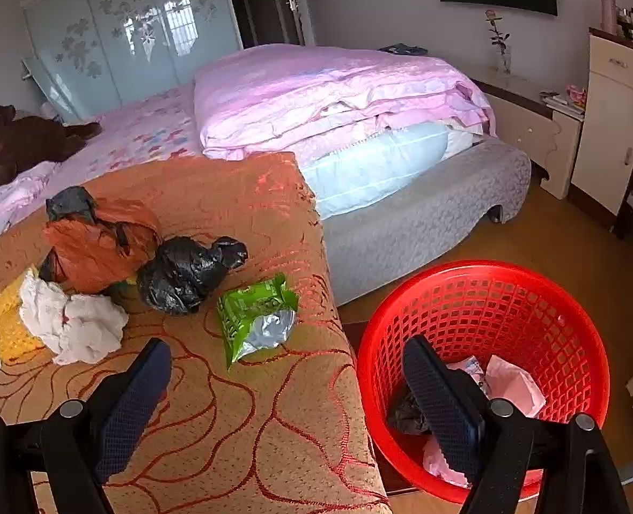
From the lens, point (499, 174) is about 91.0 cm away.
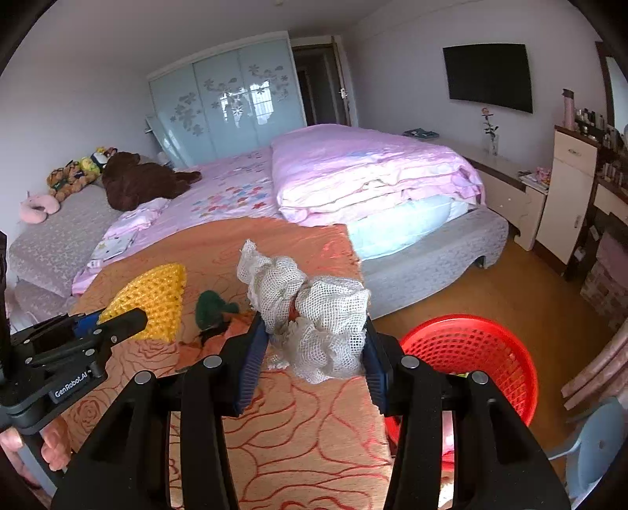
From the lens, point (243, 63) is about 257.1 cm away.
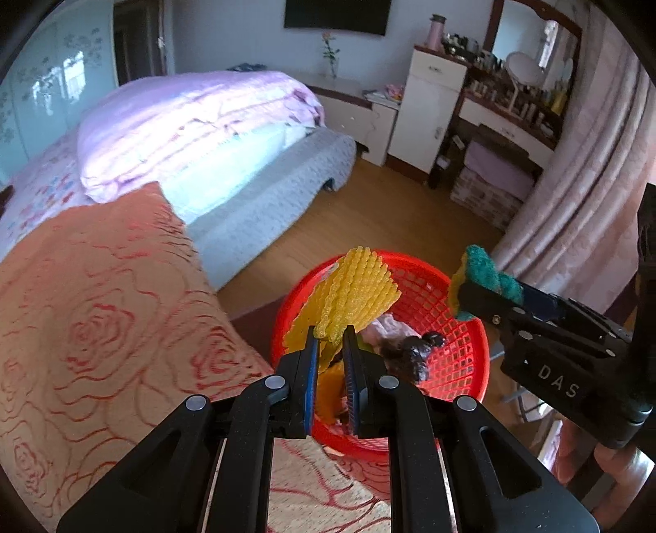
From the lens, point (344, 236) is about 103.6 cm away.
